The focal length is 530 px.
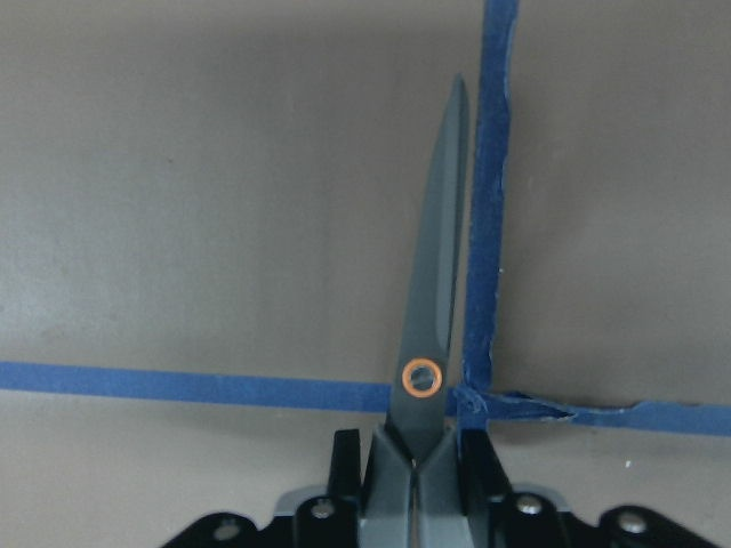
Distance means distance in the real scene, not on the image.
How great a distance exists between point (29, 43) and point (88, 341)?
0.333 feet

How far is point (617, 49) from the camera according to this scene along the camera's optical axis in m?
0.161

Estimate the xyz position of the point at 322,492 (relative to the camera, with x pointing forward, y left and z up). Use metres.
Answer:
(0.125, 0.011, -0.052)

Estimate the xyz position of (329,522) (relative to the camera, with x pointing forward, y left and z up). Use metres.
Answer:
(0.109, 0.008, -0.051)

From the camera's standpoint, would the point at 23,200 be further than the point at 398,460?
Yes

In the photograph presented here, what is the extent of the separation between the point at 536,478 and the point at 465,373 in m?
0.044

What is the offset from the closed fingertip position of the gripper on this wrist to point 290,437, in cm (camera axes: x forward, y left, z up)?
(2.2, 3.9, 0.2)

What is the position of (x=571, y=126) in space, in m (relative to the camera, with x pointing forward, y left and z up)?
(0.164, -0.062, 0.046)

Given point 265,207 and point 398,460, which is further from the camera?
point 265,207

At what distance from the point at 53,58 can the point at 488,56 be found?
14.2 cm

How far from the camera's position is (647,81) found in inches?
6.34

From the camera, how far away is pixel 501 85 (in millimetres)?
164

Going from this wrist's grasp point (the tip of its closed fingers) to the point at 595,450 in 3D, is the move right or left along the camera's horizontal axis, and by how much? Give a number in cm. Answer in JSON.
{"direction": "right", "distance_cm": 6.3}

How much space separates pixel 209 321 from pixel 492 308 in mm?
95

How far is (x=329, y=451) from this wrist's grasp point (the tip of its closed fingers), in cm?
3.4

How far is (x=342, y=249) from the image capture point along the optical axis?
17.3cm

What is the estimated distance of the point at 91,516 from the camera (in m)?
0.191

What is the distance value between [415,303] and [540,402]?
5.8cm

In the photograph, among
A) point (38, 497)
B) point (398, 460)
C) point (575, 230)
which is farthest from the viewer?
point (38, 497)

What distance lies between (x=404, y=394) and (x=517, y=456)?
5.5 cm

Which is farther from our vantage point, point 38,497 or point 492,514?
point 38,497

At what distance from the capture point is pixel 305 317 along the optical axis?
17.7 centimetres

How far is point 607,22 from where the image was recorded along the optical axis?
0.160 m

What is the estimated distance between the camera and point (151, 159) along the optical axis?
17.5cm

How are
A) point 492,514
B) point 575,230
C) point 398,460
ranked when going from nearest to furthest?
point 492,514 → point 398,460 → point 575,230

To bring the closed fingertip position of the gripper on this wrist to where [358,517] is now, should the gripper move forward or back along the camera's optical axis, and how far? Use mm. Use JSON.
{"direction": "back", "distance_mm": 43}

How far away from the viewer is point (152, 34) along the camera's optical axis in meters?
0.170
